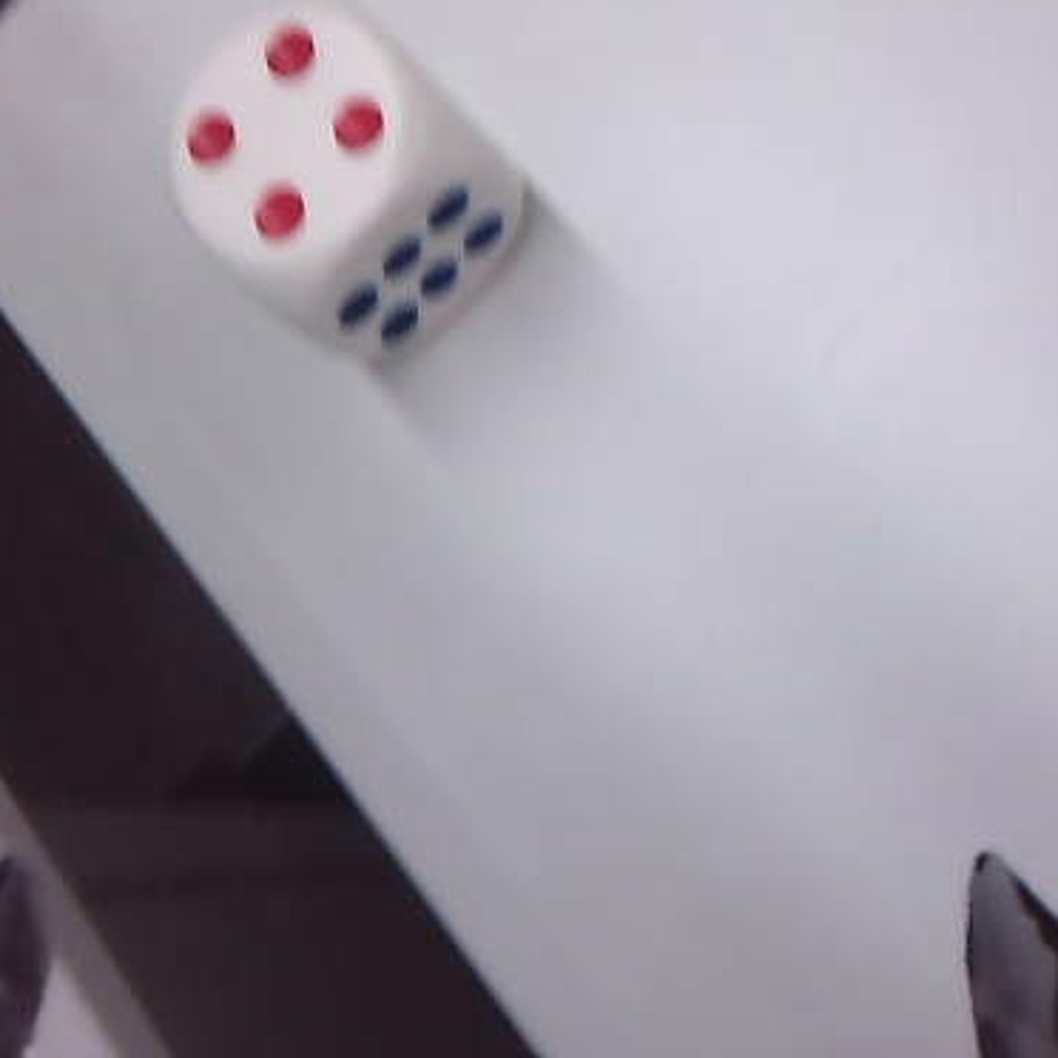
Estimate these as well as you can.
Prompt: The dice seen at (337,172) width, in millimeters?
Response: That'd be about 77 mm.

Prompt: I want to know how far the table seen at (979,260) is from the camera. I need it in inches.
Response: Maybe 16 in.

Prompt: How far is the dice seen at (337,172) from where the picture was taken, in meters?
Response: It's about 0.37 m away.

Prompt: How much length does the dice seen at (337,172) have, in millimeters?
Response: It's about 111 mm long.

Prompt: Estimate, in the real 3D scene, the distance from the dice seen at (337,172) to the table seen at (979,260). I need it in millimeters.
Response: Around 196 mm, point to point.

